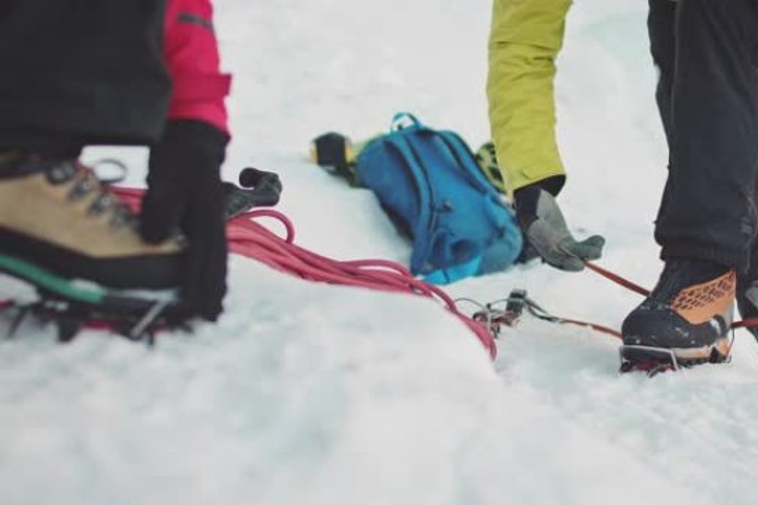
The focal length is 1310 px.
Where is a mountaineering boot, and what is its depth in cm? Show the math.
Position in the image: (682, 319)
Endpoints: (622, 370), (733, 270)
Size in pixels = √((733 - 622)² + (370 - 270)²) = 149 px
Real size ≈ 23.4 cm
Distance = focal length × real size / size in pixels = 1310 × 23.4 / 149 = 205.7 cm
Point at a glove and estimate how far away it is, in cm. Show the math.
Position in the image: (191, 209)
Endpoints: (180, 121), (203, 317)
Size in pixels = √((203 - 180)² + (317 - 121)²) = 197 px
Real size ≈ 23.5 cm
Distance = focal length × real size / size in pixels = 1310 × 23.5 / 197 = 156.3 cm
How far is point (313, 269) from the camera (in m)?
2.007
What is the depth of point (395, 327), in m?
1.577
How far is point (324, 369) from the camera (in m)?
1.489
